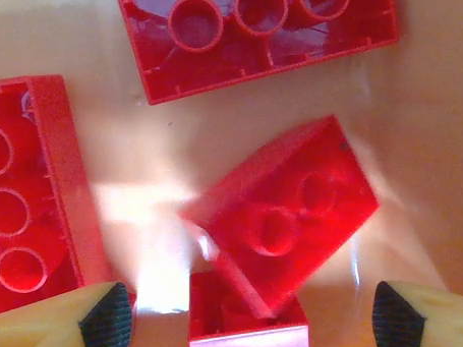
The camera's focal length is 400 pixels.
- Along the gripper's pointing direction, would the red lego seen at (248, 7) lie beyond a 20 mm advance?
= Yes.
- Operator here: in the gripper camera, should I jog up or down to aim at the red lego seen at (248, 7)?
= up
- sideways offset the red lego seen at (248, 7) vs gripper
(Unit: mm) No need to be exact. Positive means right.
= -1
